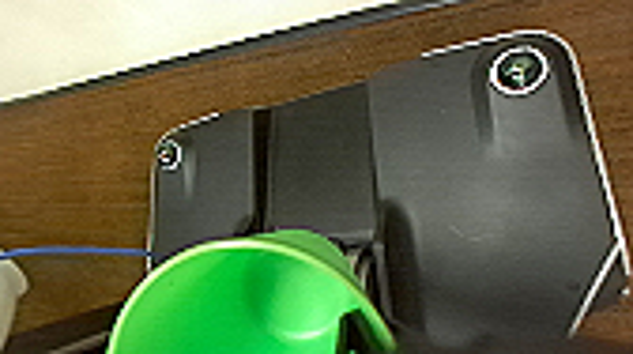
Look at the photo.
Taking depth into account, the surface at (393, 107) and the surface at (465, 50) are 4.2 inches apart.
The real-world distance between the surface at (374, 103) and the surface at (201, 129) is approximately 12.3 inches.
Along the camera's viewing axis, the surface at (371, 92) is 18.1 inches out.
Relative to the camera, the surface at (374, 103) sits at a depth of 17.9 inches.
Seen from the camera, the surface at (465, 50) lies at a depth of 16.2 inches.
The camera sees the surface at (393, 107) at a depth of 17.3 inches.
The surface at (201, 129) is at a depth of 23.5 inches.
The depth gap between the surface at (551, 265) and the farther surface at (227, 65) is 16.2 inches.
